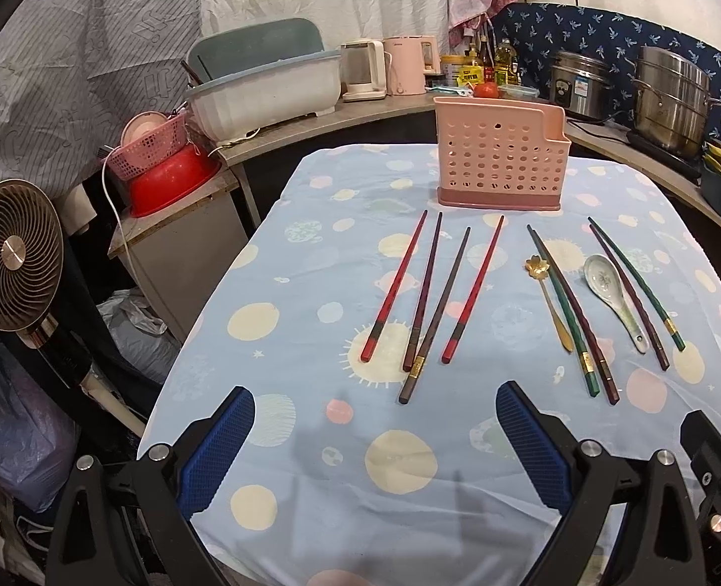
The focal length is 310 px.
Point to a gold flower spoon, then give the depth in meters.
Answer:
(547, 293), 0.269 meters

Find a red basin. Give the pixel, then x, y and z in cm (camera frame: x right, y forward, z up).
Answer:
[171, 178], at (-48.8, 64.1, 29.3)

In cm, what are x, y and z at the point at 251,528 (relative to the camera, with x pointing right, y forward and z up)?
(-7.5, 15.1, -15.7)

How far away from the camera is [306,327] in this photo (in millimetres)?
283

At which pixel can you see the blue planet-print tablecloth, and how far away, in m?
(323,473), 0.181 m

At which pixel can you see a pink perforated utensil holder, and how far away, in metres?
(502, 161), 0.340 metres

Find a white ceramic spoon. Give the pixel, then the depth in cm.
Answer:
(615, 295), 24.0 cm

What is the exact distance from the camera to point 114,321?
625 millimetres

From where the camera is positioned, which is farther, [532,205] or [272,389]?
[532,205]

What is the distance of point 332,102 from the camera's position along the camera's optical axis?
0.73m

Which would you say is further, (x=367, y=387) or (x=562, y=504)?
(x=367, y=387)

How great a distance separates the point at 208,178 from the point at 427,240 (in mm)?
654

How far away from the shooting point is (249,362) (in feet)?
0.85

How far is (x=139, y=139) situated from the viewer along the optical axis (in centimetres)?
53.7

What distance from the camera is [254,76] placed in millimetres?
554

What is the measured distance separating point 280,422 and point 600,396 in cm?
25.6

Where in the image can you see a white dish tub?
(268, 98)

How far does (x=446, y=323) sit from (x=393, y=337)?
0.159 ft

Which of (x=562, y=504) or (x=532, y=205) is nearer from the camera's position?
(x=562, y=504)

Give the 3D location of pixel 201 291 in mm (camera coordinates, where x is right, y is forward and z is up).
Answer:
(-429, 747, 5)

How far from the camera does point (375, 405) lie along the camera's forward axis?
0.708 ft

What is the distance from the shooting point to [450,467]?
0.567 feet

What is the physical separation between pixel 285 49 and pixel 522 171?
0.80 metres
